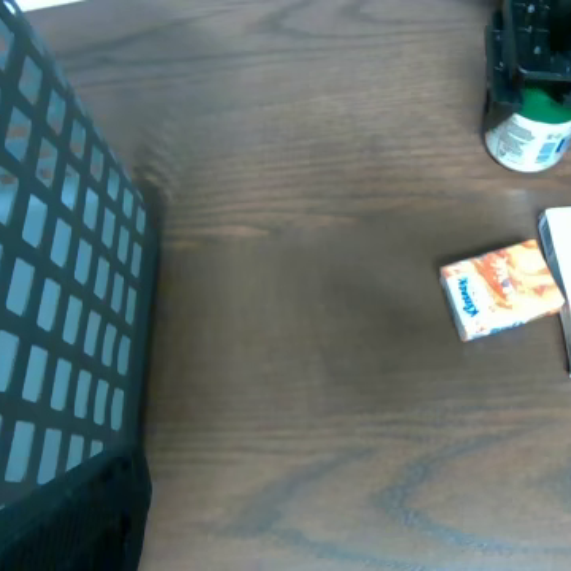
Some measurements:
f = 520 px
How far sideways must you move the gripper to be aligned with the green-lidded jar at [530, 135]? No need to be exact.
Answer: From here, 123 mm right.
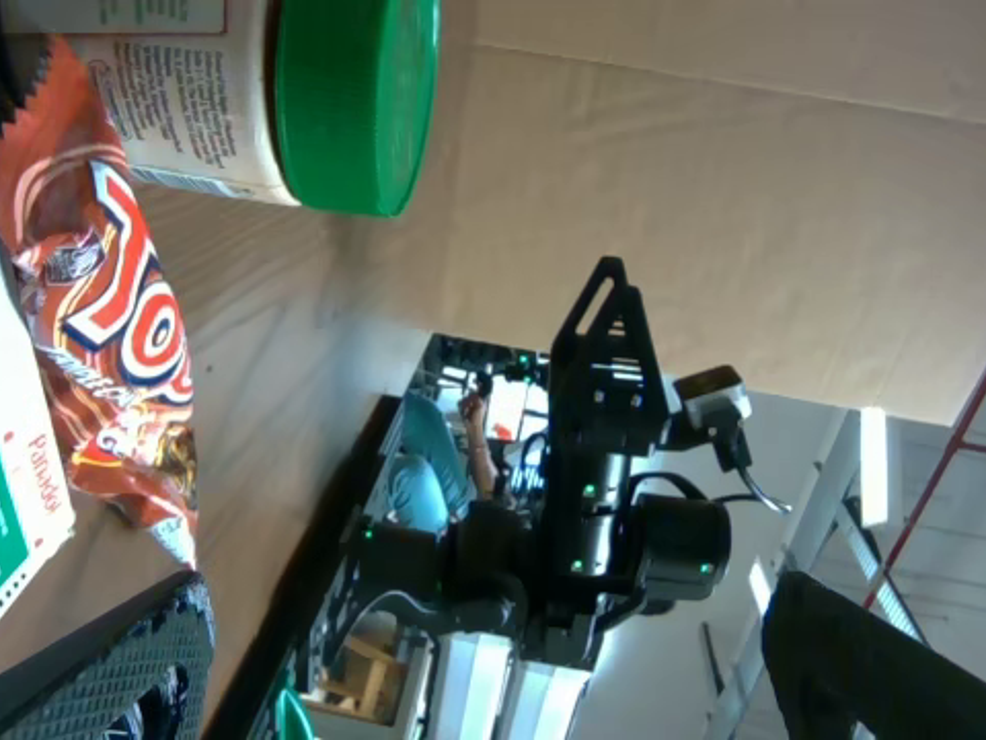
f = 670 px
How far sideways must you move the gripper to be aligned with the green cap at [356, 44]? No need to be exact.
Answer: From here, 26 mm left.
